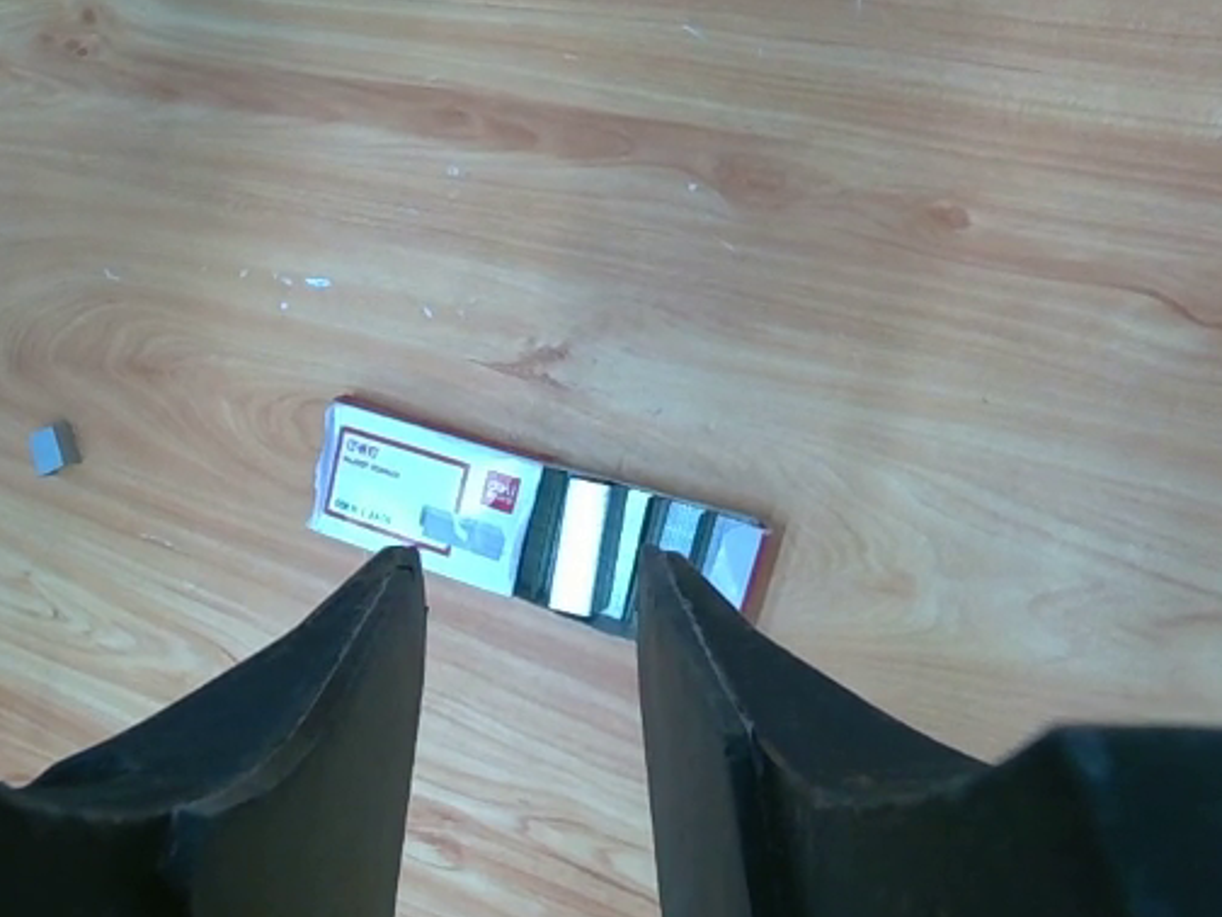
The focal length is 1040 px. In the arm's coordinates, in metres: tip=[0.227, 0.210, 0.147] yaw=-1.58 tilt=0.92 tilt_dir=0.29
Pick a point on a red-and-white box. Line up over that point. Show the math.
Red-and-white box: at (444, 493)
Spot straight below the gripper: (688, 512)
Offset right in the picture: about -0.067 m
Offset up in the picture: about 0.004 m
Picture right, in the arm's axes = (cos(yaw), sin(yaw)) = (cos(-1.58), sin(-1.58)) = (-0.009, -1.000)
Picture up, in the arm's axes = (-sin(yaw), cos(yaw)) = (1.000, -0.009)
Move = offset right * picture right + offset up * picture up = -0.067 * (-0.009, -1.000) + 0.004 * (1.000, -0.009) = (0.005, 0.067) m
New position = tip + move = (0.227, 0.210) + (0.005, 0.067) = (0.232, 0.277) m
Length of the move = sqrt(0.005^2 + 0.067^2) = 0.067 m
Lined up to begin with (within 0.02 m)? 0.067 >= 0.02, so no
